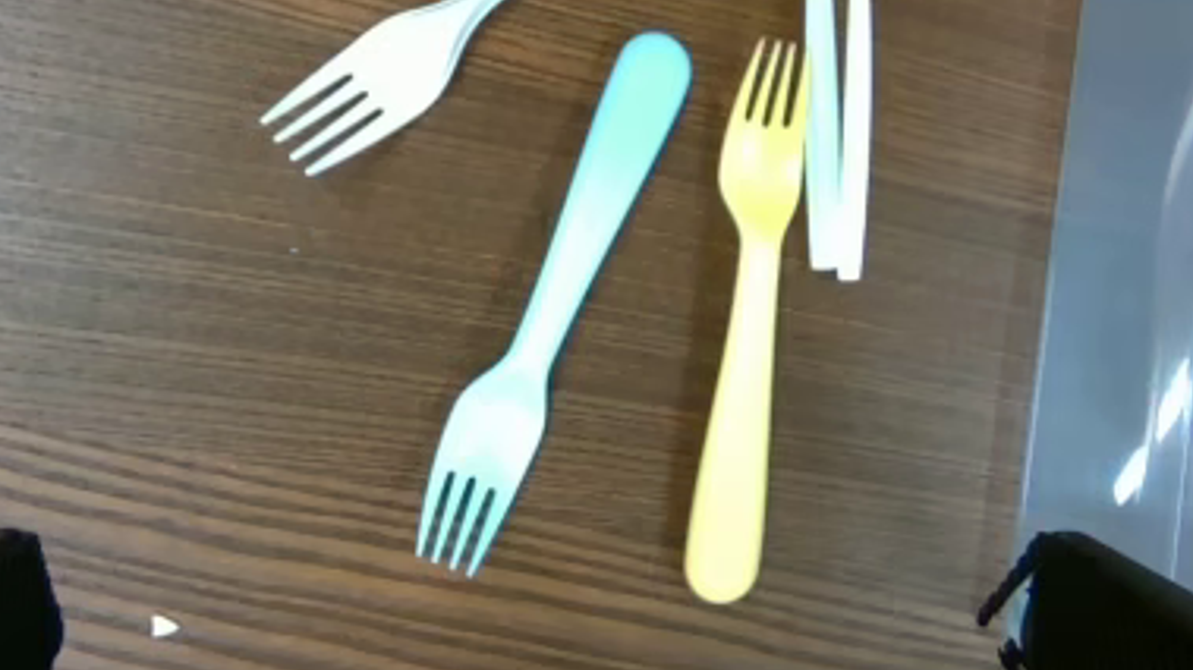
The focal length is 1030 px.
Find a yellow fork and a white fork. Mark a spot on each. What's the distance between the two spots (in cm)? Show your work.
Yellow fork: at (769, 117), depth ≈ 30.5 cm
White fork: at (376, 86), depth ≈ 28.0 cm
Gap across the image ≈ 11.3 cm
Depth gap = 30.5 − 28.0 = 2.5 cm
Total distance = √(gap across the image² + depth gap²) = √(11.3² + 2.5²) = 11.6 cm
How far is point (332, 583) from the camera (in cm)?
27.0
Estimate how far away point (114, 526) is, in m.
0.261
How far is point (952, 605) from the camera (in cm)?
30.5
